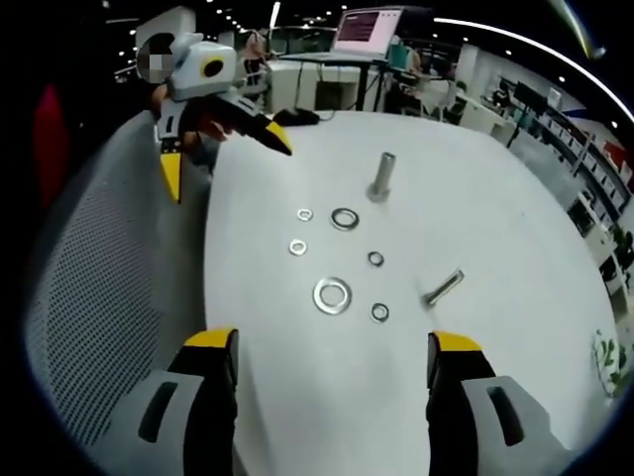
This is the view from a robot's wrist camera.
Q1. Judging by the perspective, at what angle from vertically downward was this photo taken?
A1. 39 deg

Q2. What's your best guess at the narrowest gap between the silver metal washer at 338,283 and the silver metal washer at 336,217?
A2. 0.064m

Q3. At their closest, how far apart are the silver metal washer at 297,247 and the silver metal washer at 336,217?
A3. 0.044m

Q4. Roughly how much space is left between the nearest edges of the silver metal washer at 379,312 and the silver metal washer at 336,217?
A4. 0.091m

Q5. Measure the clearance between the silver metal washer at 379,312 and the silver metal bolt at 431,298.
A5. 0.042m

